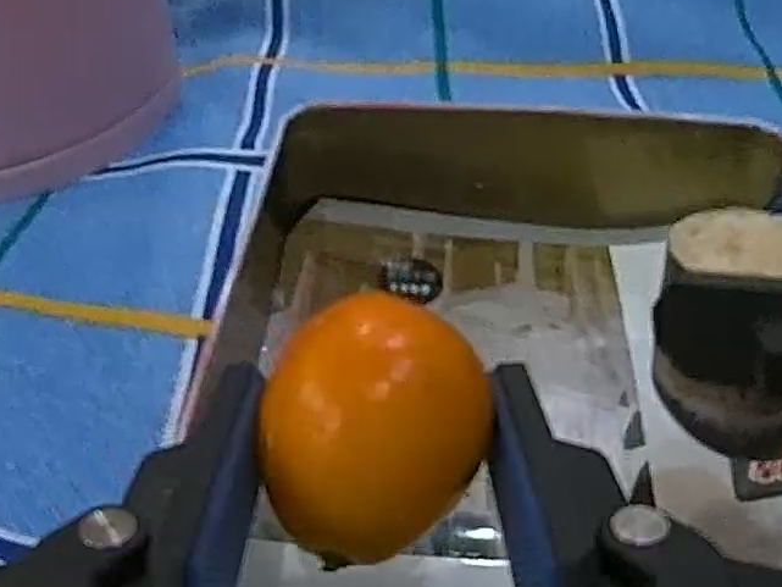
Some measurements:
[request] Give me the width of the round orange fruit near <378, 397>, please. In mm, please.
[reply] Best guess: 32 millimeters.
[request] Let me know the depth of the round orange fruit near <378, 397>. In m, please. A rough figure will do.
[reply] The round orange fruit near <378, 397> sits about 0.10 meters away.
